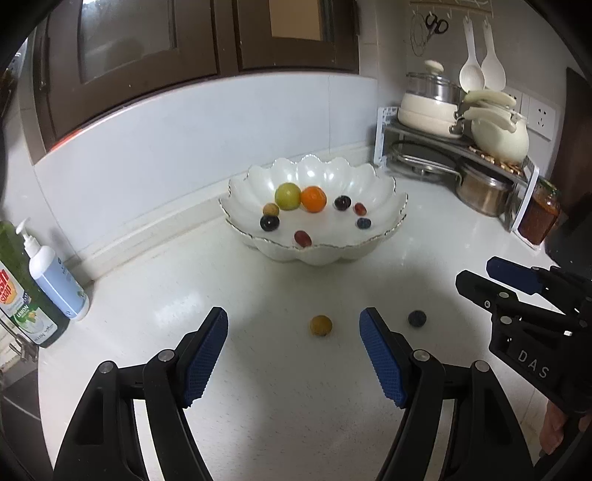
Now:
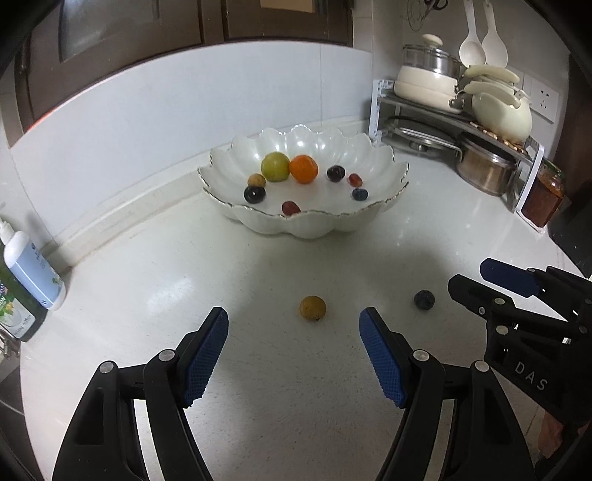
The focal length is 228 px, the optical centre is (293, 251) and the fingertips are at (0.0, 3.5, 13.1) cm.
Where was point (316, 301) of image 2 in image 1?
[323, 319]
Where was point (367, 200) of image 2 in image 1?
[370, 229]
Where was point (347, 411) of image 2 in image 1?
[349, 411]
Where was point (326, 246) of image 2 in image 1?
[333, 272]
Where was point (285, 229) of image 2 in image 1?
[297, 257]
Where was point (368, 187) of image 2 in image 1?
[371, 217]
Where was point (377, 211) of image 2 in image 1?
[378, 242]
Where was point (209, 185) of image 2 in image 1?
[229, 216]
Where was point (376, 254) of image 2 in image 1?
[376, 278]
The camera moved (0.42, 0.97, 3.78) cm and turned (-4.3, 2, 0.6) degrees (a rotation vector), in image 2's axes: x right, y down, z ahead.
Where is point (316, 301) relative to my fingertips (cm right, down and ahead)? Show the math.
Same point in image 1: (323, 319)
Lens distortion: small
Corrected for the turn = (323, 319) rotated by (4.3, -2, -0.6) degrees = (315, 300)
Shift in x = 315 - 316 = -1 px, too small to triangulate
Estimated depth ~ 19.5 cm
Right of the camera = (x - centre x) * depth / focal length = (316 - 293) * 19.5 / 228 = 2.0 cm
Down from the camera = (y - centre y) * depth / focal length = (301 - 251) * 19.5 / 228 = 4.3 cm
Offset = (right, down, depth) - fingertips = (2.0, 4.3, 19.5) - (0.0, 3.5, 13.1) = (2.0, 0.8, 6.4) cm
Between the fingers? no
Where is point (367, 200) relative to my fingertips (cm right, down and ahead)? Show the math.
Same point in image 1: (370, 229)
Lens distortion: too large to triangulate
Estimated depth ~ 30.5 cm
Right of the camera ~ 10.4 cm
Down from the camera ~ -7.2 cm
Offset = (right, down, depth) - fingertips = (10.4, -7.2, 30.5) - (0.0, 3.5, 13.1) = (10.4, -10.7, 17.4) cm
Between the fingers? no
